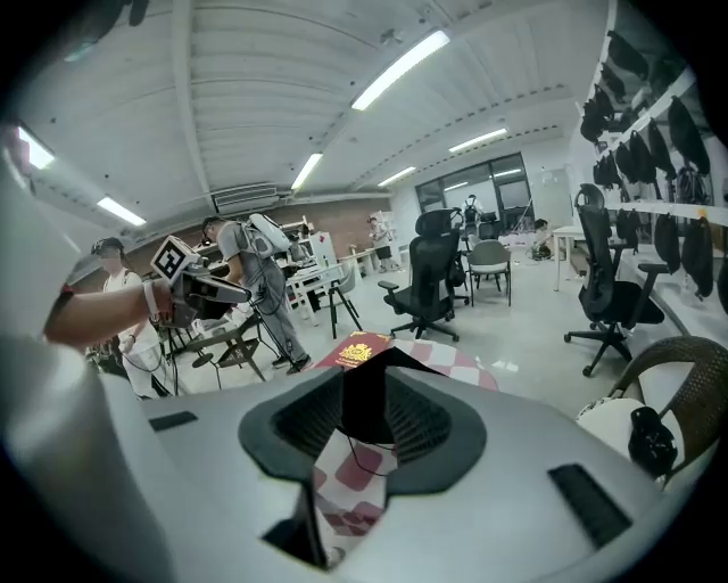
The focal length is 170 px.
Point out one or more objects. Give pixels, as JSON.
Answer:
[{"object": "slack cord", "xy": [356, 460]}, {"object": "bag", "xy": [366, 393]}]

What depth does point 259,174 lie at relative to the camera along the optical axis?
268.3 cm

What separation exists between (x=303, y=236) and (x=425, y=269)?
11.290ft

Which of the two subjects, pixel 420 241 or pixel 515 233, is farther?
pixel 515 233

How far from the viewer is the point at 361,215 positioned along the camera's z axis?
17.072 ft

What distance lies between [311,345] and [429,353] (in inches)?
72.85

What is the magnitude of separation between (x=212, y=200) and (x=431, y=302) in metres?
4.206

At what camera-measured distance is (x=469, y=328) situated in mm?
1511

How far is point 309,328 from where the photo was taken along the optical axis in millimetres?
2541

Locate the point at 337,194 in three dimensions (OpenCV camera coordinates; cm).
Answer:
(-76.1, -261.4, 455.8)

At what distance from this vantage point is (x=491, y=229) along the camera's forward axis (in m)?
2.477

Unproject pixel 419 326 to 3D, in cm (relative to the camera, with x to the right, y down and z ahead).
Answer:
(52.4, 39.0, 155.0)

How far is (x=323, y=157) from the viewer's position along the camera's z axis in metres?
2.863

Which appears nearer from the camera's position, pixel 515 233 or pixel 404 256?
pixel 515 233

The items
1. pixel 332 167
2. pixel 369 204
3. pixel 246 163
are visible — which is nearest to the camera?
pixel 246 163

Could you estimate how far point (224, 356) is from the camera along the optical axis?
4.561 ft

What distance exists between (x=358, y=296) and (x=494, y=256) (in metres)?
2.441

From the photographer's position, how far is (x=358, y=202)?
512.1cm
